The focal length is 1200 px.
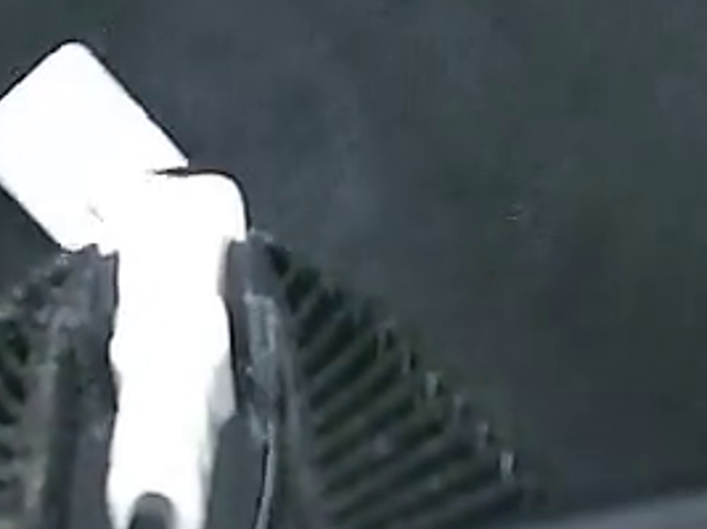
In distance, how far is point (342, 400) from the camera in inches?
4.19

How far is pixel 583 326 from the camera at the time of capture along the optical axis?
281mm

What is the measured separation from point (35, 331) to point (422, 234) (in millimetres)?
165

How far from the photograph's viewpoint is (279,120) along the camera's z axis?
0.266m

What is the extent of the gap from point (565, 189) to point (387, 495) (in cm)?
19.2

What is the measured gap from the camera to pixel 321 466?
99 millimetres

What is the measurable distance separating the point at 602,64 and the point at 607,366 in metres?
0.068

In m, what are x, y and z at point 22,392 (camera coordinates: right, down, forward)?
(-0.029, 0.011, 0.107)

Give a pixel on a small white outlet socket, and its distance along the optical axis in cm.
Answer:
(56, 133), 24.8 cm

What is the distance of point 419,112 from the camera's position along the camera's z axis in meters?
0.271

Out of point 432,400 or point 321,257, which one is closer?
point 432,400

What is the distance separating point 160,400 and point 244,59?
0.516 feet

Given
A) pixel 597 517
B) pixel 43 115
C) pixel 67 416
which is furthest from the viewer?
pixel 43 115

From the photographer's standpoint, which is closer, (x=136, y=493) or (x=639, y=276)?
(x=136, y=493)

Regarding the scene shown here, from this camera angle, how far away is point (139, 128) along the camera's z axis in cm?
25.6

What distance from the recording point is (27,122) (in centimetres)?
24.7

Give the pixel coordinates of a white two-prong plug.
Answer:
(170, 342)

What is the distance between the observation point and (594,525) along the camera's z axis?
0.087 metres

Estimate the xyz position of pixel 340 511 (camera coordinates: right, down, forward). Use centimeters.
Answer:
(-0.1, 1.8, 9.5)
